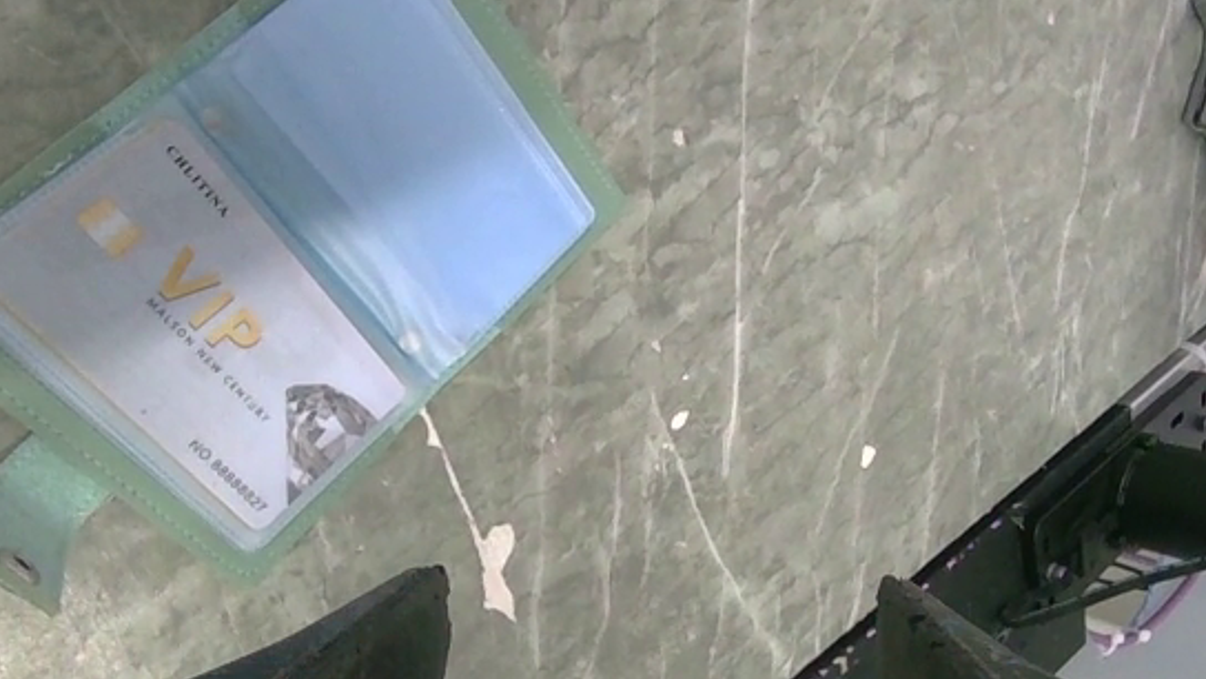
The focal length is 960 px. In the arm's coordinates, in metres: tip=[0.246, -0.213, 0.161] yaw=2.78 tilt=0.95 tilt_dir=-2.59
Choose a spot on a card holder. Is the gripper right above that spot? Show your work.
Card holder: pixel (213, 296)
Where the gripper would land: (335, 466)
Offset right in the picture ≈ -0.027 m
Offset up in the picture ≈ 0.044 m
Picture right, in the arm's axes = (cos(yaw), sin(yaw)) = (cos(2.78), sin(2.78)) = (-0.935, 0.354)
Picture up, in the arm's axes = (-sin(yaw), cos(yaw)) = (-0.354, -0.935)
Move = offset right × picture right + offset up × picture up = -0.027 × (-0.935, 0.354) + 0.044 × (-0.354, -0.935) = (0.010, -0.051) m
Target = tip + move = (0.246, -0.213) + (0.010, -0.051) = (0.256, -0.264) m
Length of the move = √(0.010² + (-0.051)²) = 0.052 m
Lined up (within 0.02 m)? 0.052 ≥ 0.02, so no
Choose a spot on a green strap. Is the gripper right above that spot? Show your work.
Green strap: pixel (38, 502)
Where the gripper would land: (335, 466)
Offset right in the picture ≈ -0.066 m
Offset up in the picture ≈ -0.004 m
Picture right, in the arm's axes = (cos(yaw), sin(yaw)) = (cos(2.78), sin(2.78)) = (-0.935, 0.354)
Picture up, in the arm's axes = (-sin(yaw), cos(yaw)) = (-0.354, -0.935)
Move = offset right × picture right + offset up × picture up = -0.066 × (-0.935, 0.354) + (-0.004) × (-0.354, -0.935) = (0.063, -0.020) m
Target = tip + move = (0.246, -0.213) + (0.063, -0.020) = (0.309, -0.233) m
Length of the move = √(0.063² + (-0.020)²) = 0.066 m
Lined up (within 0.02 m)? 0.066 ≥ 0.02, so no
